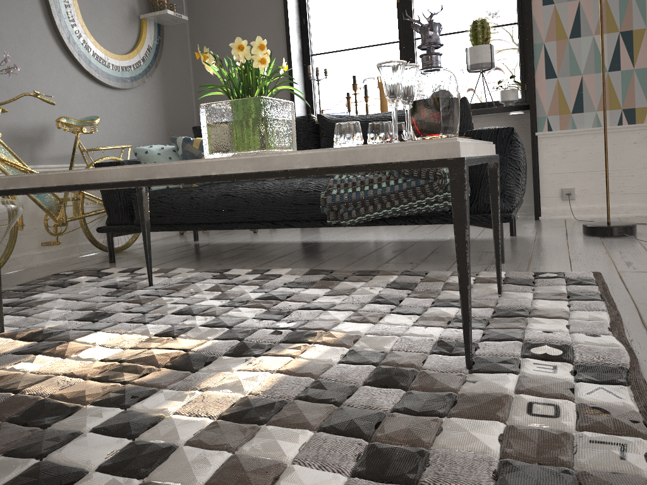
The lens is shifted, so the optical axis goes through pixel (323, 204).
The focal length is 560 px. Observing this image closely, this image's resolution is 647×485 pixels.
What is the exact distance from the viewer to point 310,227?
108 inches

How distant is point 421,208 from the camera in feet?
7.89

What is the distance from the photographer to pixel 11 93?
323 centimetres

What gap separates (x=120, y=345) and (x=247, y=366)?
0.47 meters

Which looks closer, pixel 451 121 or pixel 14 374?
pixel 14 374

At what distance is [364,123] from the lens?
313 cm

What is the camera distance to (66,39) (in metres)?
3.57

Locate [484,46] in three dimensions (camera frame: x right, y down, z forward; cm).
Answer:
(111, -109, 385)

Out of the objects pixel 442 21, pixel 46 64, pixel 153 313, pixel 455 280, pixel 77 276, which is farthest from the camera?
pixel 442 21

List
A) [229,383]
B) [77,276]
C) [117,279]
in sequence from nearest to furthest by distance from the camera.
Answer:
1. [229,383]
2. [117,279]
3. [77,276]

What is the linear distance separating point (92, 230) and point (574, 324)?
126 inches

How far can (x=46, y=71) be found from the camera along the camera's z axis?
136 inches

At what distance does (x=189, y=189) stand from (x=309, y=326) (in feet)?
5.60

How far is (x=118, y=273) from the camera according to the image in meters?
2.74

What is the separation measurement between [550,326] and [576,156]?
2.64m

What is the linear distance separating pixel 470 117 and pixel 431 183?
85 cm

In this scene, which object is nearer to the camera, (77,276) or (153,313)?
(153,313)

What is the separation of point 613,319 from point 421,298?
0.58m

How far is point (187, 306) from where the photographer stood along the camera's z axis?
1.92 meters

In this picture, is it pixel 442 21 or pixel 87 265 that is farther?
pixel 442 21

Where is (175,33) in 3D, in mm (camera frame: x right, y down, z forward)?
(-1232, -1430, 4668)

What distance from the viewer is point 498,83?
3978 mm

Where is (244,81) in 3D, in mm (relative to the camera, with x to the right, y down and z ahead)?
(-245, -381, 1739)
